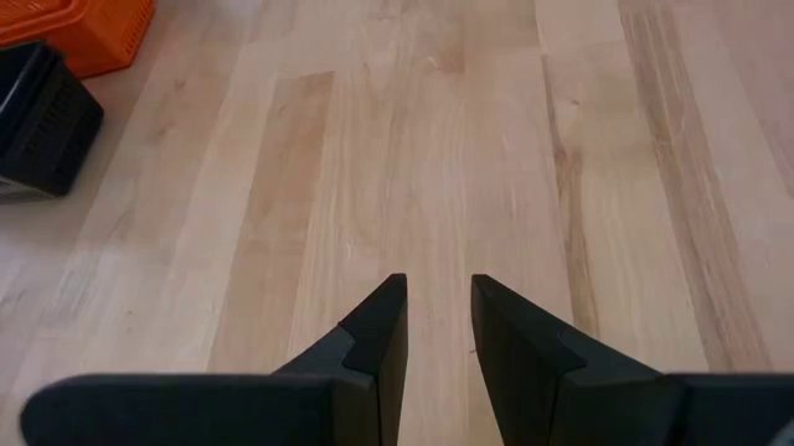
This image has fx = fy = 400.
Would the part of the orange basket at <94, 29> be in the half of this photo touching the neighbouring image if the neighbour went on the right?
No

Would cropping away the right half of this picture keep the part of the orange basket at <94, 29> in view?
Yes

